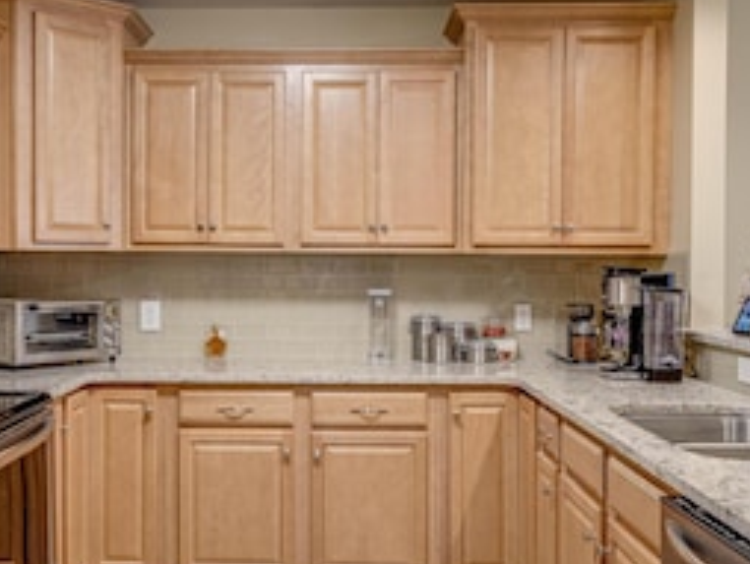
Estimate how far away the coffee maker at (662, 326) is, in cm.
292.6
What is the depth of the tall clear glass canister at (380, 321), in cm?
362.3
